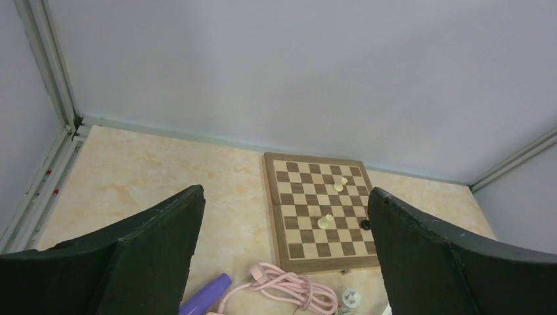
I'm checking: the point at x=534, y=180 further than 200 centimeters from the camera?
no
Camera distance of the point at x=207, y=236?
approx. 55.1 centimeters
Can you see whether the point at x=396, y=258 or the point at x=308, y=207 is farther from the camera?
the point at x=308, y=207
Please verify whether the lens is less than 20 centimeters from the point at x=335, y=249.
no
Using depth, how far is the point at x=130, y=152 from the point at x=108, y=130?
approx. 7.6 centimeters
